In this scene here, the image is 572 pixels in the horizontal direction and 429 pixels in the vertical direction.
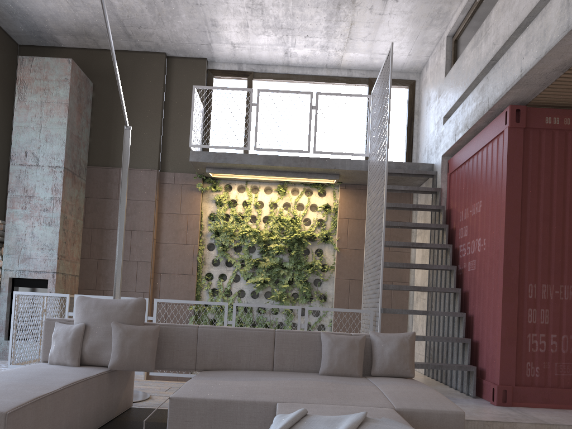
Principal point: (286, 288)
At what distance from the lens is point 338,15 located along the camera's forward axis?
22.6 feet

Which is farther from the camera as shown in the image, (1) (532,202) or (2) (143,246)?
(2) (143,246)

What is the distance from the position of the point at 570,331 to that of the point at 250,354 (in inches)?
133

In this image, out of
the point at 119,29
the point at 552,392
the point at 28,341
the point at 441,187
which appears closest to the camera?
the point at 552,392

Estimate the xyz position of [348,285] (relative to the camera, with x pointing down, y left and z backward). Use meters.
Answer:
(-0.04, -1.03, -8.06)

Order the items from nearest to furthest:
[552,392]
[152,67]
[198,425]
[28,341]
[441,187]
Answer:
1. [198,425]
2. [552,392]
3. [28,341]
4. [441,187]
5. [152,67]

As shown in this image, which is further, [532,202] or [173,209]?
[173,209]

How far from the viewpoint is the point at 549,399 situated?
496 cm

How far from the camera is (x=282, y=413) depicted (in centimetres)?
249

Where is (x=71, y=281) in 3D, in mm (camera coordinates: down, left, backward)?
(-111, 3375, -7698)

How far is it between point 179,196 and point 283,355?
16.5 feet

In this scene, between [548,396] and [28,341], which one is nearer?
[548,396]

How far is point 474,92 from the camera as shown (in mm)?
5813

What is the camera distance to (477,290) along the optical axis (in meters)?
5.72

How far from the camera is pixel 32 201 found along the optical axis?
7228 millimetres

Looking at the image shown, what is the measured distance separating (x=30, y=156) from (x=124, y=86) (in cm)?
199

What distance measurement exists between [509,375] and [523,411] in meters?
0.39

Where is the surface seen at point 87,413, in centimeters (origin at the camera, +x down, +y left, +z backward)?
(83, 132, -325)

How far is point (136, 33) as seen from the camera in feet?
25.1

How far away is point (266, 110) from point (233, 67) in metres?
0.95

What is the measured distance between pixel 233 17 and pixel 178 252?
3636 mm

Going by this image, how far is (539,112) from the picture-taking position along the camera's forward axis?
5078 millimetres

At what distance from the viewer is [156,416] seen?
3916 mm
